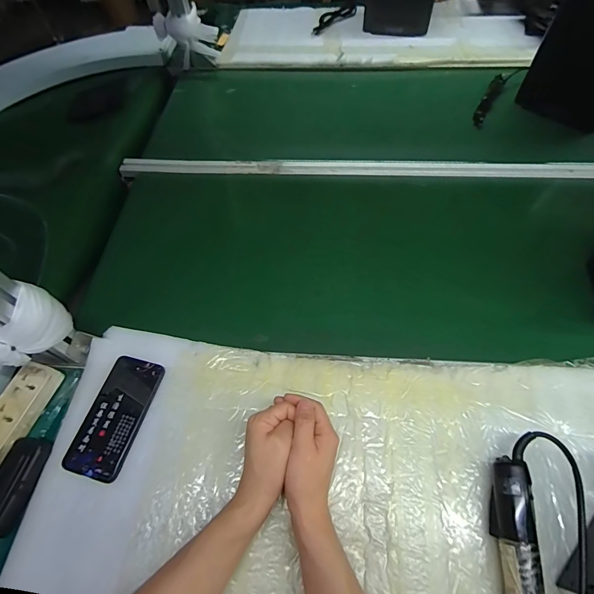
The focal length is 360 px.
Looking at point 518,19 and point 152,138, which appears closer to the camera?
point 152,138

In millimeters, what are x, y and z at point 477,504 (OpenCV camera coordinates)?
(219, 250, 450)

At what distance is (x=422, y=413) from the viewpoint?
501 millimetres

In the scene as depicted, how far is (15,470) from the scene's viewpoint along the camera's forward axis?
1.529 ft

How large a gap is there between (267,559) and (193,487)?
0.400 ft

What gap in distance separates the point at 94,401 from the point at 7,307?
17.4cm

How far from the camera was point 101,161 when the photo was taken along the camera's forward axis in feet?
2.643

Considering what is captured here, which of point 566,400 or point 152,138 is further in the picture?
point 152,138

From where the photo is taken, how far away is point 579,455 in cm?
46.8

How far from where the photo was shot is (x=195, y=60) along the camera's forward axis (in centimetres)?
98.5

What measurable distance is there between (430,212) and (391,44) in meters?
0.635

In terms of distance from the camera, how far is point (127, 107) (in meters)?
0.938

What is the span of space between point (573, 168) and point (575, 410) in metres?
0.532

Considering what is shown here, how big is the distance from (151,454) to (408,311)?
55.0cm

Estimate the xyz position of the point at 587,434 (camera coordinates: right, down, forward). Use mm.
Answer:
(377, 178, 480)

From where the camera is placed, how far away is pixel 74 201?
0.735 meters

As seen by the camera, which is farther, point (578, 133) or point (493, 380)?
point (578, 133)

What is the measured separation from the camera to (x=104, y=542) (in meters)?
0.448

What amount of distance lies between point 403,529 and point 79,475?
1.341ft

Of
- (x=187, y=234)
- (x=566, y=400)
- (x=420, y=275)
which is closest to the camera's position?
(x=566, y=400)

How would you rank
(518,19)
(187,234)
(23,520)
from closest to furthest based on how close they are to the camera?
(23,520) < (187,234) < (518,19)

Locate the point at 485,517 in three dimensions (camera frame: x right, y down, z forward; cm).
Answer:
(22.3, 25.9, 44.1)

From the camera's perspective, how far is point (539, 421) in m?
0.490
